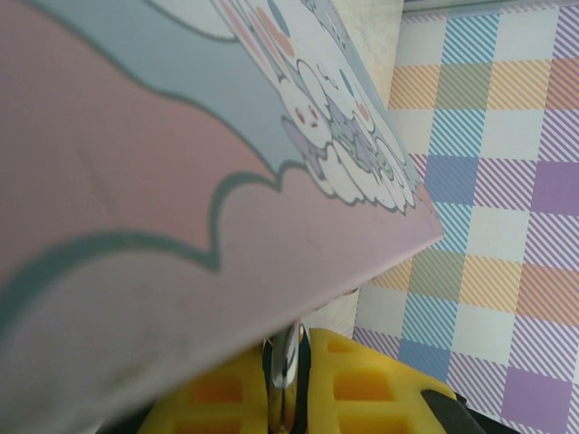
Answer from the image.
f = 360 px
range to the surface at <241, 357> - 7.5 cm.
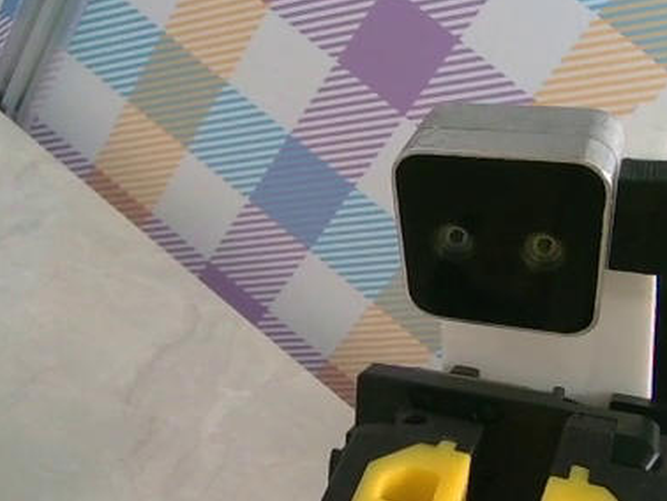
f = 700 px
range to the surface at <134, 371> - 56.2 cm.
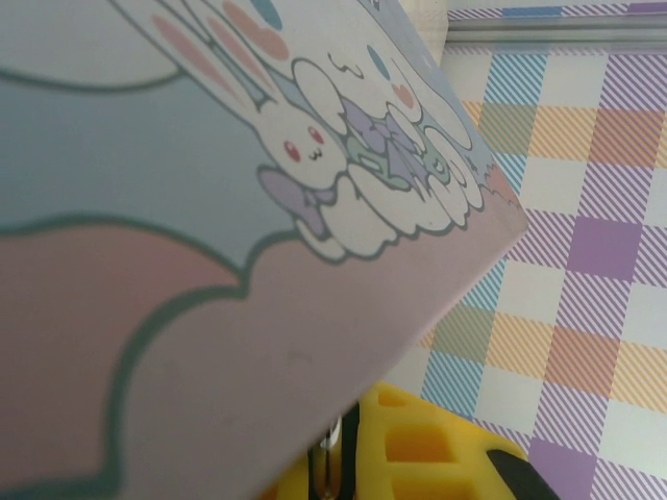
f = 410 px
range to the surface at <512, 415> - 64.2 cm.
